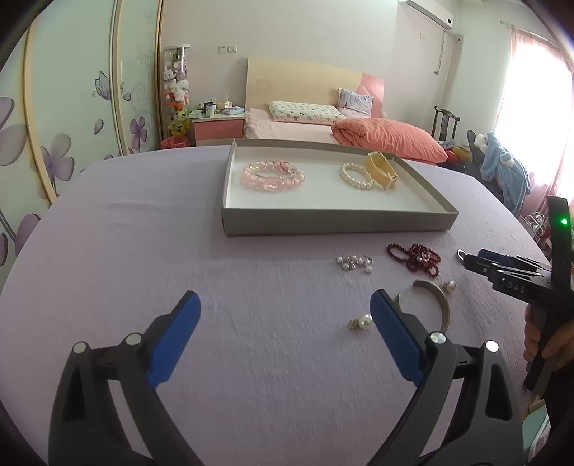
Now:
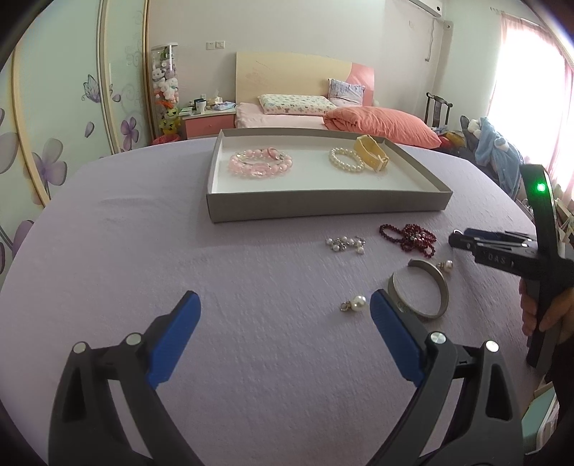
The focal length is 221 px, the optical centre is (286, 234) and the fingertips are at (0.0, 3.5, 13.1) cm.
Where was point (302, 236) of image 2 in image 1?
[313, 253]
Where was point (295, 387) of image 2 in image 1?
[303, 399]
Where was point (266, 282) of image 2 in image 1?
[278, 298]
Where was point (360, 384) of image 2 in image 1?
[363, 397]
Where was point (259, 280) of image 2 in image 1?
[271, 296]
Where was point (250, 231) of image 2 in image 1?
[263, 246]
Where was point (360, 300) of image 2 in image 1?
[367, 318]
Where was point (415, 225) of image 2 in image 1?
[421, 245]
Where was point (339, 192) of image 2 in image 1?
[351, 212]
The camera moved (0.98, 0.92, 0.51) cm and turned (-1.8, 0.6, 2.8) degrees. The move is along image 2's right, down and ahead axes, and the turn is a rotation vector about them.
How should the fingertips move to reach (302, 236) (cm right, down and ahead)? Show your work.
In image 1: (313, 253)
Lens distortion: small
Corrected for the turn = (313, 253) rotated by (1.8, -0.6, -2.8) degrees = (311, 245)
Shift in x = 311 - 302 = 9 px, too small to triangulate
Depth by eye ≈ 21.2 cm
Right of the camera = (x - centre x) × depth / focal length = (302 - 286) × 21.2 / 221 = 1.5 cm
Down from the camera = (y - centre y) × depth / focal length = (236 - 234) × 21.2 / 221 = 0.2 cm
Offset = (right, down, depth) - fingertips = (1.5, 0.2, 21.2) - (0.0, 3.5, 13.1) = (1.5, -3.3, 8.1) cm
Between the fingers? no
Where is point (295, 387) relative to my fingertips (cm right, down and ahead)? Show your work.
In image 1: (303, 399)
Lens distortion: too large to triangulate
Depth by eye ≈ 11.4 cm
Right of the camera ≈ 0.6 cm
Down from the camera ≈ 9.7 cm
Offset = (right, down, depth) - fingertips = (0.6, 9.7, 11.4) - (0.0, 3.5, 13.1) = (0.6, 6.2, -1.7) cm
Between the fingers? no
